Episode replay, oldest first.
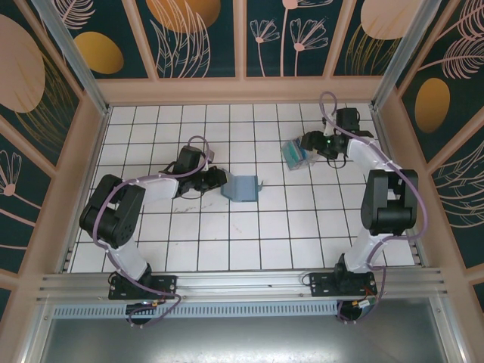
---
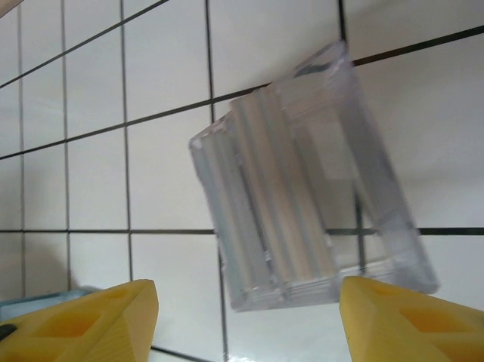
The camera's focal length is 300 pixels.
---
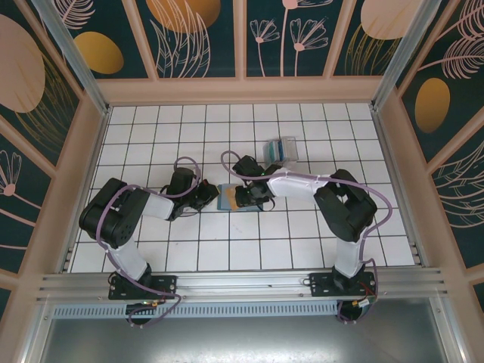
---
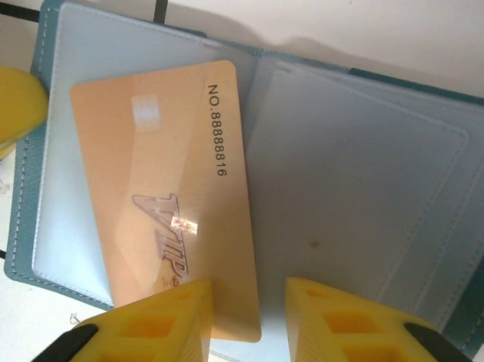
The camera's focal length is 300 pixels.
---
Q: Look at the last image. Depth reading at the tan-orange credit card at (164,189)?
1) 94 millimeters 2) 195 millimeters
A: 1)
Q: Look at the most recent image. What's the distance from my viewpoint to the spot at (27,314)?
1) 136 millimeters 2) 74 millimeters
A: 1)
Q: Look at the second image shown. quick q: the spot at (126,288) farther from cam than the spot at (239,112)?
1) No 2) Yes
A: 1)
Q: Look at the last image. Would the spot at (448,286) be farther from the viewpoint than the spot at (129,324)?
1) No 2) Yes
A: 2)
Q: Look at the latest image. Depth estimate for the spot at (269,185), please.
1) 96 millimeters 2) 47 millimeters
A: 1)
